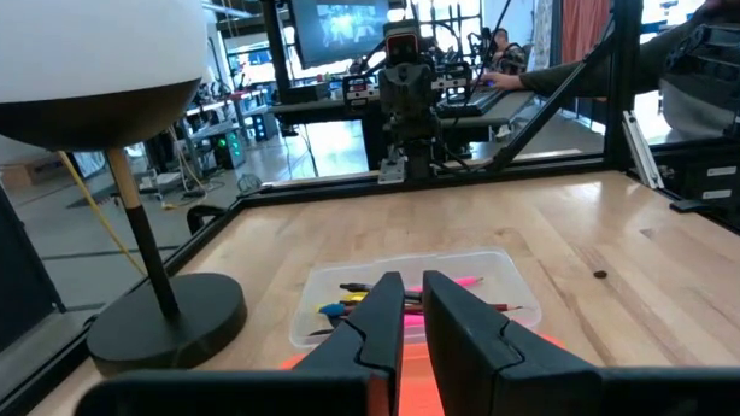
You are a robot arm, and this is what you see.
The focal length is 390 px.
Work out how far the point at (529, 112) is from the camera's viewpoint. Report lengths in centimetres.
About 111.2 centimetres.
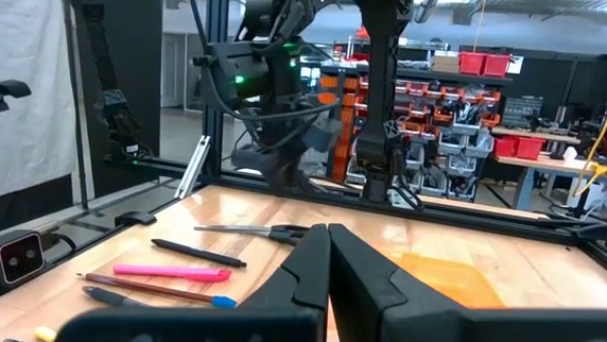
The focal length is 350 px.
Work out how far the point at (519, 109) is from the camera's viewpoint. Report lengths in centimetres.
About 357.3 centimetres.
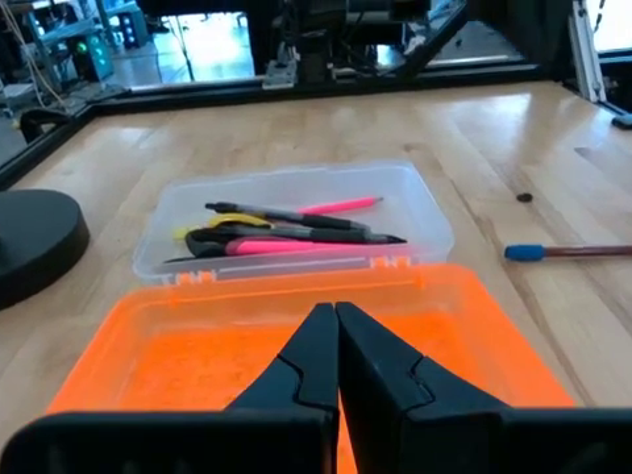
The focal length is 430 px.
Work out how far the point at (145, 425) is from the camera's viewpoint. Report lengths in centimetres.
About 3.4 centimetres.
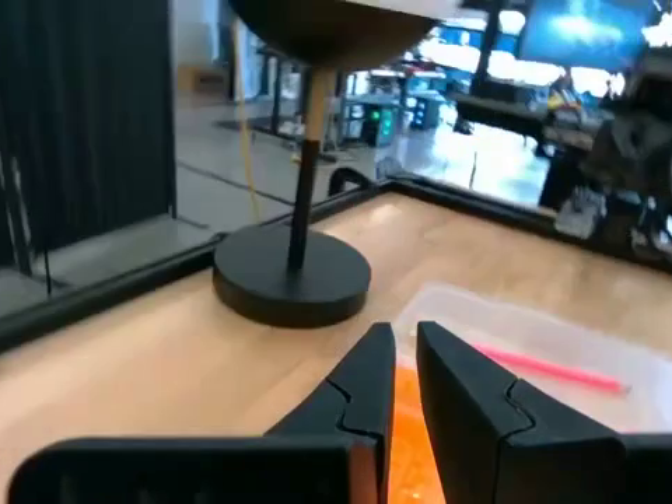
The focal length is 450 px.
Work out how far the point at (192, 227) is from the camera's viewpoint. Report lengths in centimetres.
About 240.5 centimetres.
